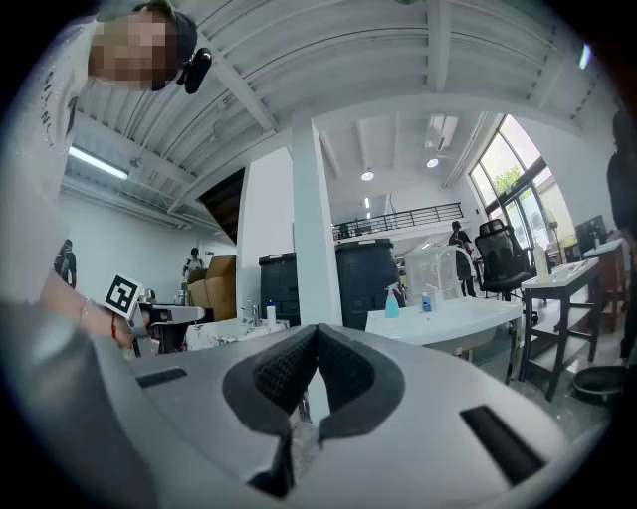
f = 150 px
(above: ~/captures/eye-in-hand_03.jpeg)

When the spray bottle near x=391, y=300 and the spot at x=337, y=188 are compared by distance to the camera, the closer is the spray bottle near x=391, y=300.
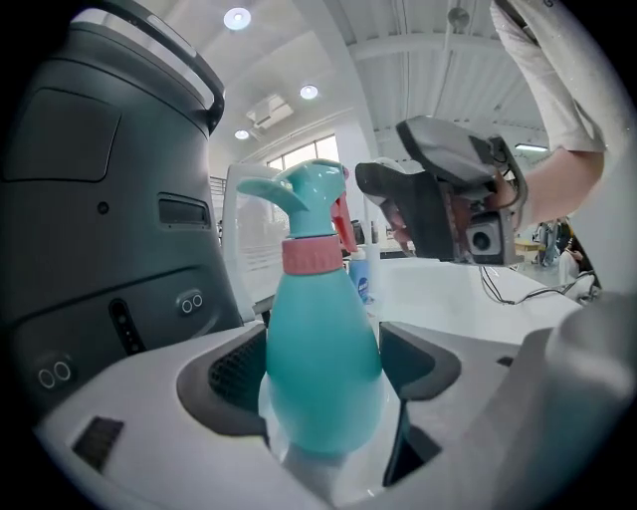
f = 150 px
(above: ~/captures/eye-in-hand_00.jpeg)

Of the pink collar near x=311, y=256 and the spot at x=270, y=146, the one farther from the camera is the spot at x=270, y=146.
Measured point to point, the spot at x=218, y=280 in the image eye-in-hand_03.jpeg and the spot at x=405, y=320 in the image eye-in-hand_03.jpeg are 1.6 meters apart.
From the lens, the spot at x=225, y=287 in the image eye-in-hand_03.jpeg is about 1.4 meters away.
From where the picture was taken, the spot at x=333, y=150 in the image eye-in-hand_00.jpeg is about 4.6 meters away.
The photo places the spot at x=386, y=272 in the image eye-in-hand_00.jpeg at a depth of 0.5 meters.
